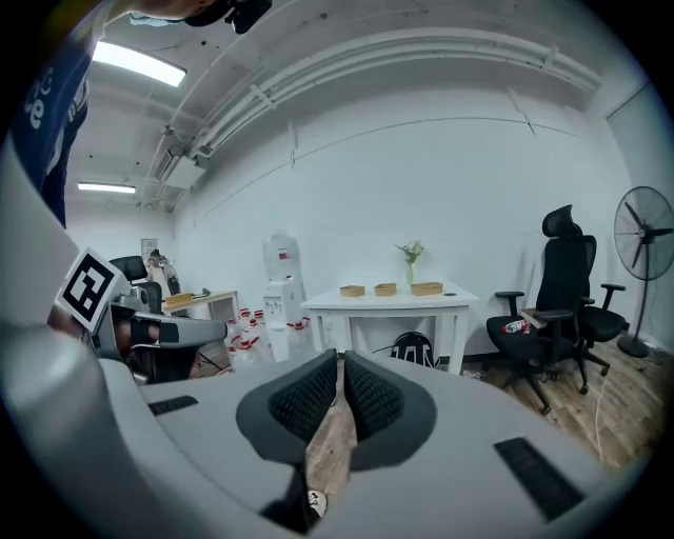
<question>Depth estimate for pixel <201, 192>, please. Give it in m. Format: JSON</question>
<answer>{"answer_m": 2.46}</answer>
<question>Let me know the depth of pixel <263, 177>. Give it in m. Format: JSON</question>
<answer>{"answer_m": 1.76}</answer>
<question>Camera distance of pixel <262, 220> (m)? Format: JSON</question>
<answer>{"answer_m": 1.80}</answer>
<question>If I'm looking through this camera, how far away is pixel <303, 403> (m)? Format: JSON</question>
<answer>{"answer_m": 0.07}</answer>
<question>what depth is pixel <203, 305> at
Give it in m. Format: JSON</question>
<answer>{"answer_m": 2.53}</answer>
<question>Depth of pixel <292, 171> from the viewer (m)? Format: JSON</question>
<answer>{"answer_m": 1.59}</answer>
